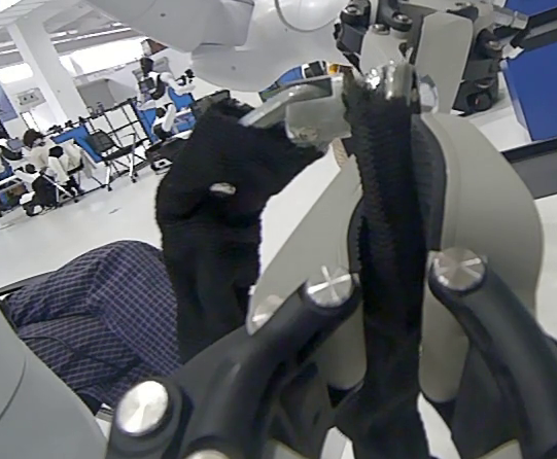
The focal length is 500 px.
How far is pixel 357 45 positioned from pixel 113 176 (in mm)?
5656

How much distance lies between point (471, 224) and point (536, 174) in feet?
3.666

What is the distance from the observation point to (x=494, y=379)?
72 millimetres

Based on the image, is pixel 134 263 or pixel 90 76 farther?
pixel 90 76

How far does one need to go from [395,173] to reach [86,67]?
7172mm

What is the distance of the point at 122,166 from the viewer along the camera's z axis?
571.0 cm

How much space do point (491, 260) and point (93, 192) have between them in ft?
19.088

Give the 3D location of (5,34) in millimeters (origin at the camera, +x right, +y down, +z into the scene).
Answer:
(-3308, -2382, 6574)

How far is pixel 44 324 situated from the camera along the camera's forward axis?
1.104 m

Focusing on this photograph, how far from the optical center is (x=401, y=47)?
0.727ft

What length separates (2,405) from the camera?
0.340 meters

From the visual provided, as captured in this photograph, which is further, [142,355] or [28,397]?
[142,355]

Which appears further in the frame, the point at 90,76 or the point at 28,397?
the point at 90,76

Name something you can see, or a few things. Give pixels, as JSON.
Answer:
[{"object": "cylinder", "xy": [300, 114]}]

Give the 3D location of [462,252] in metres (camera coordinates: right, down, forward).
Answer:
(0.031, 0.005, 0.084)

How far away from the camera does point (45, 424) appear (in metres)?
0.366

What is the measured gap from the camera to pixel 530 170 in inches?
42.88

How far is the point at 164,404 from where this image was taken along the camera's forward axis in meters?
0.081
